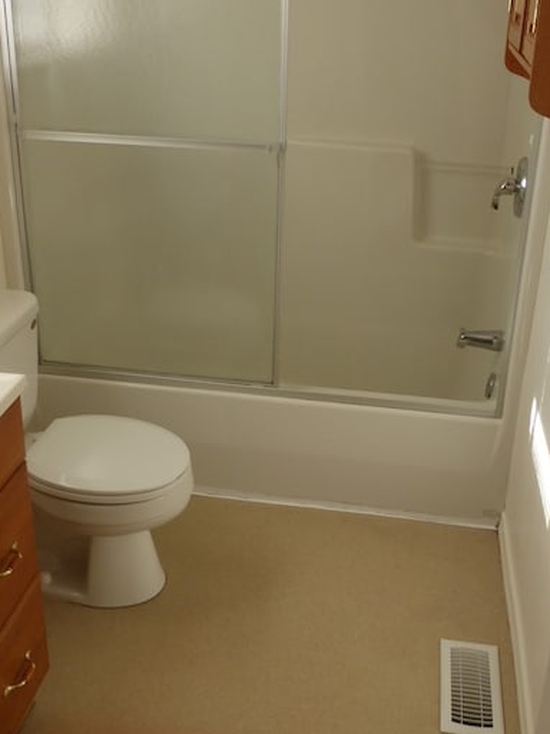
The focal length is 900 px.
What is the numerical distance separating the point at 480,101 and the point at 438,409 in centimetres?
90

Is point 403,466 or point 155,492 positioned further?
point 403,466

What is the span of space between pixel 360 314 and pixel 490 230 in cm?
47

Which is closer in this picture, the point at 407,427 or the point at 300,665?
the point at 300,665

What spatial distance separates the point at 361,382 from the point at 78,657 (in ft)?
3.77

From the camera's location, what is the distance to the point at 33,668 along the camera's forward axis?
195 centimetres

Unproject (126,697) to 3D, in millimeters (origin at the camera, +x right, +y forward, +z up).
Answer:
(-347, 2124, -770)

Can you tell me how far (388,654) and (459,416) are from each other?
728mm

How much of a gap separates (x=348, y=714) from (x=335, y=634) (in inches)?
10.1

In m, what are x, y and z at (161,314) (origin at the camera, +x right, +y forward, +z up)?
(-0.37, 2.87, 0.17)

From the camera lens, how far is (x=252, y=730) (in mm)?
2059

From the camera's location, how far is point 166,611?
238 centimetres

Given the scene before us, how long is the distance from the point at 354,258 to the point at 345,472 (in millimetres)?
662

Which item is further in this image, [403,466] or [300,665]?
[403,466]

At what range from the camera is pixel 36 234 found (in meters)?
2.76

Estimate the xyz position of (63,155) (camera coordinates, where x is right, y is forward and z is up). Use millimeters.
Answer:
(-638, 2676, 638)

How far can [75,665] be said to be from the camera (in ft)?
7.24

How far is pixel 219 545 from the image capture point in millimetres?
2645

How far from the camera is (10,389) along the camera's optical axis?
1.66 meters

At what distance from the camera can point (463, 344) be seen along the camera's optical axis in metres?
2.67

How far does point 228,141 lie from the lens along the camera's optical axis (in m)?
2.58
